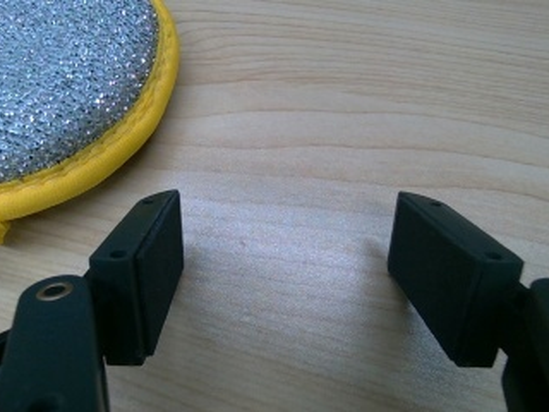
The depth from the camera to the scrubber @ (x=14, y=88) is 4.1 in.
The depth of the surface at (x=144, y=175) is 4.9 in.
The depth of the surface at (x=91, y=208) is 4.6 in.
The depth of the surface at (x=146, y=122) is 4.5 in.
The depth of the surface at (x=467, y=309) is 2.7 in.
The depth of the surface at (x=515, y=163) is 5.3 in.
